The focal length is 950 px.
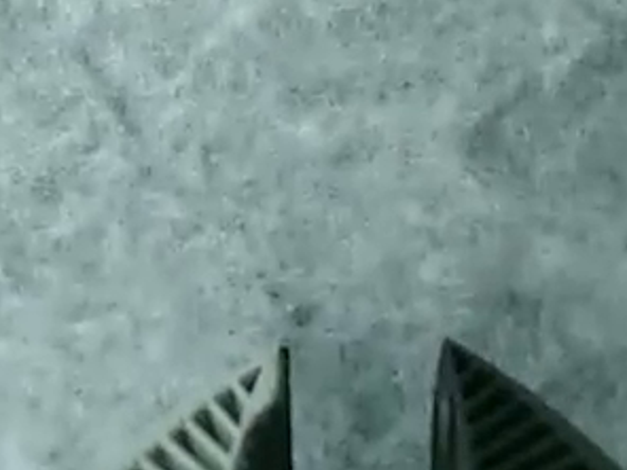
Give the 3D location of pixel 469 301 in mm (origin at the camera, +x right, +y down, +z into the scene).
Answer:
(24, 10, 146)

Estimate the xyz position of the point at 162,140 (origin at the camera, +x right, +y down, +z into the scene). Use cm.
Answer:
(-2.5, -1.6, 16.4)

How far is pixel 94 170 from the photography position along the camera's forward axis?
0.541 ft

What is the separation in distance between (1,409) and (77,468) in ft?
0.054

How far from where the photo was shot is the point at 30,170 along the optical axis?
0.547 ft

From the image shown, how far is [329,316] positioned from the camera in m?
0.152

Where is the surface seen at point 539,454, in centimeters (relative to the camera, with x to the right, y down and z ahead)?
(2.5, 2.5, 10.5)

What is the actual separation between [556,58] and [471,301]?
4.4 centimetres

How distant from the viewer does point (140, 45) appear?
6.63 inches

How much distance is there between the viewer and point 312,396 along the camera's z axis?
149 mm

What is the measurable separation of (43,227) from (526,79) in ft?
0.276

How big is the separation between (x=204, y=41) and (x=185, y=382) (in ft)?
0.191

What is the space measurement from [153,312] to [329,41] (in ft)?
0.177

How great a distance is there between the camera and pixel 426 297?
14.7 cm

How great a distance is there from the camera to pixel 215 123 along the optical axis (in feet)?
0.535

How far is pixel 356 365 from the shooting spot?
14.7 centimetres

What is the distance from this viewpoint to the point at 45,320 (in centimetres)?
16.0

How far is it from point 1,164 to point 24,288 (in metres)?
0.022
